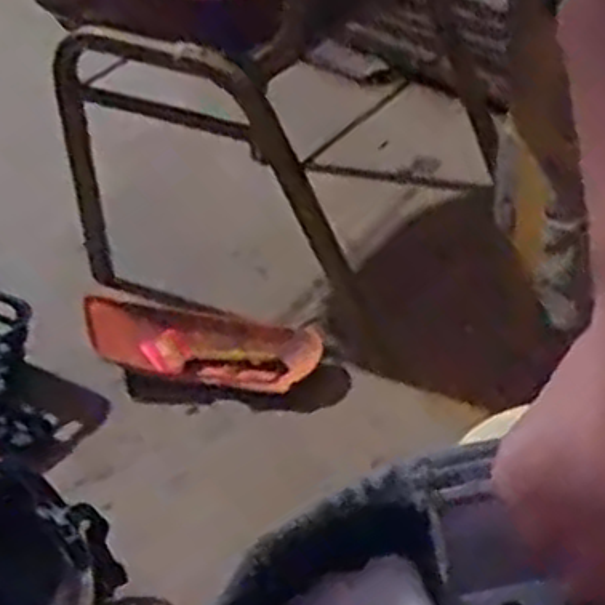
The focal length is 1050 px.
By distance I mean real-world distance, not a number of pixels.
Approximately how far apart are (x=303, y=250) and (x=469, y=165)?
322 mm

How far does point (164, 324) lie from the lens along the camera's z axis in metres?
1.38

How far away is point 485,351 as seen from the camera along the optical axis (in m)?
1.45

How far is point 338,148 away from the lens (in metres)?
1.66

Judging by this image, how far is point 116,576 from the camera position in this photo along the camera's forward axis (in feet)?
3.48

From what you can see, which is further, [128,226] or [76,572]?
[128,226]

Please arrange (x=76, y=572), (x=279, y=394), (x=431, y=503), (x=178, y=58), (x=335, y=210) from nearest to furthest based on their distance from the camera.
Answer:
1. (x=431, y=503)
2. (x=76, y=572)
3. (x=178, y=58)
4. (x=279, y=394)
5. (x=335, y=210)

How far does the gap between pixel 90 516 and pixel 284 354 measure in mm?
409

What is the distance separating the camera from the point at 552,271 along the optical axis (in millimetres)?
1243

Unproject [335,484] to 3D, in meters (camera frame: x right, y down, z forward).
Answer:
(0.045, 0.254, 1.456)

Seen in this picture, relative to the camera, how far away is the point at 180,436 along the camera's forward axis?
53.80 inches

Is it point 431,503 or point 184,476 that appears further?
point 184,476

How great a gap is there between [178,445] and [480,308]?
44.9 centimetres

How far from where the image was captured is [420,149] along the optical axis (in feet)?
5.73

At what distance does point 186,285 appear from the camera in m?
1.67

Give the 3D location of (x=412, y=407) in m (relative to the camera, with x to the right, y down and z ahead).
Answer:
(0.152, 0.144, 1.442)

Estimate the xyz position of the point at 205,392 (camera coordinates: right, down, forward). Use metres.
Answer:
(-0.123, 0.117, 1.363)

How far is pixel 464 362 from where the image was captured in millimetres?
1436

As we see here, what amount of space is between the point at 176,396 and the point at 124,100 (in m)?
0.38

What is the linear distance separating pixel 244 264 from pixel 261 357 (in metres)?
0.38

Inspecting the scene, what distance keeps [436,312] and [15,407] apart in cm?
55.0

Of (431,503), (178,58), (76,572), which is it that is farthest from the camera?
(178,58)

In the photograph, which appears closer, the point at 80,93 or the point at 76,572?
the point at 76,572
